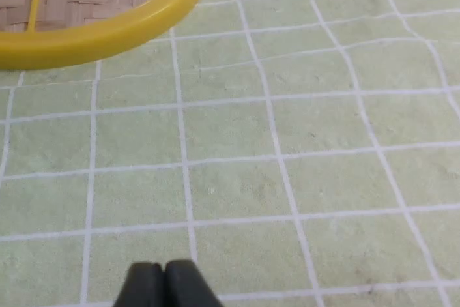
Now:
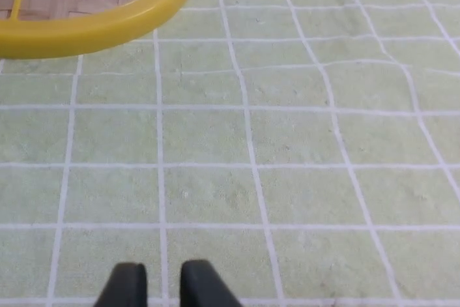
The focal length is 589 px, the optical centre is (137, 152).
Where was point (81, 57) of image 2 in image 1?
[99, 62]
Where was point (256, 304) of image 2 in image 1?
[290, 296]
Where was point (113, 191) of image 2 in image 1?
[139, 193]
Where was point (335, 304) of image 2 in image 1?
[372, 290]
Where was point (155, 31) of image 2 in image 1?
[171, 29]
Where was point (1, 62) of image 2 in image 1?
[21, 75]
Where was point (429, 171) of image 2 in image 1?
out of view
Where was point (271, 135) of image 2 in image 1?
[295, 124]
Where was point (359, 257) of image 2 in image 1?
[395, 241]
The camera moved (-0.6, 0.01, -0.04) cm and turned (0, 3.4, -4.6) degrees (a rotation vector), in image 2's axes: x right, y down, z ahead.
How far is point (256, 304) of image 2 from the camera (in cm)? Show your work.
Match in image 1: (290, 296)
Lens distortion: small
Corrected for the turn = (290, 296) rotated by (0, -3.4, 4.6) degrees = (241, 304)
Shift in x = 241 - 256 = -15 px
Pixels from centre = 241 - 137 = 104 px
Depth = (focal length * move right - pixels from centre * move ahead) / shift = (589 * (-0.6) - 104 * (-0.04)) / (-15) = (-353.4 - (-4.16)) / (-15) = -349.24 / (-15) = 23.3 cm
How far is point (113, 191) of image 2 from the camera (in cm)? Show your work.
Match in image 1: (139, 193)
Lens distortion: small
Corrected for the turn = (139, 193) rotated by (0, -3.4, 4.6) degrees = (101, 192)
Shift in x = 101 - 113 = -12 px
Pixels from centre = 101 - 137 = -36 px
Depth = (focal length * move right - pixels from centre * move ahead) / shift = (589 * (-0.6) - (-36) * (-0.04)) / (-12) = (-353.4 - 1.44) / (-12) = -354.84 / (-12) = 29.6 cm
